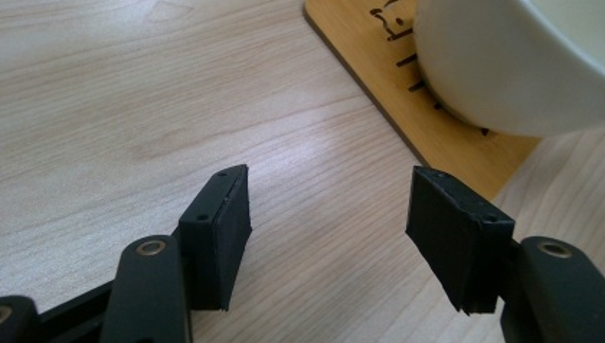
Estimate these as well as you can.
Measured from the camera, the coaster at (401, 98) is 0.159 meters away.
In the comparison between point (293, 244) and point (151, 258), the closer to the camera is point (151, 258).
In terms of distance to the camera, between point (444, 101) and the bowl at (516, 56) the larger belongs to point (444, 101).
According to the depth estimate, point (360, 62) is 0.159 meters from the camera.
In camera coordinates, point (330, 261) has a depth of 0.118 meters.
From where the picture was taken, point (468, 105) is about 0.143 meters away.
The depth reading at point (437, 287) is 0.129 meters.
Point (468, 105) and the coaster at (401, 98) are 0.032 meters apart.
